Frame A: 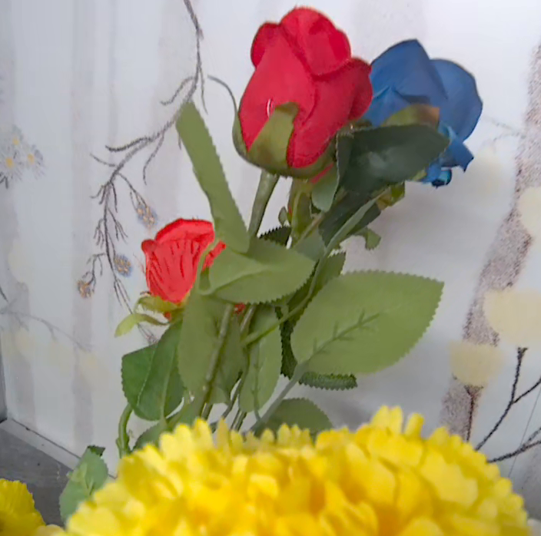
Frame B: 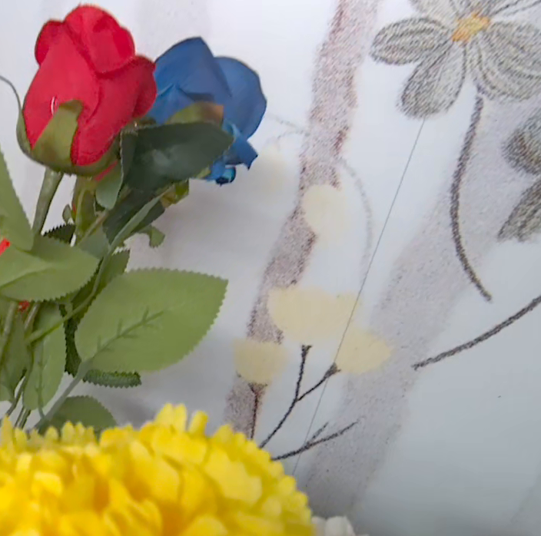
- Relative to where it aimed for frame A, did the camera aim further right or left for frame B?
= right
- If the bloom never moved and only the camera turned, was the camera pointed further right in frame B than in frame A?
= yes
